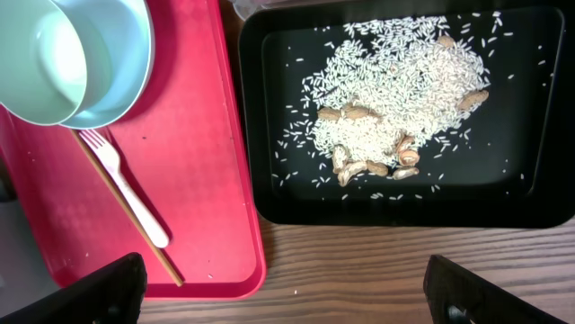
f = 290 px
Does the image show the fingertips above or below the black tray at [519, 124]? Below
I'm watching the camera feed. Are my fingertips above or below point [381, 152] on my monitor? Below
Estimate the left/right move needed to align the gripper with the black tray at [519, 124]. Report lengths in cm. right by 20.5
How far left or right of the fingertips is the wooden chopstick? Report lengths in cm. left by 21.9
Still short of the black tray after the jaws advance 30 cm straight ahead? No
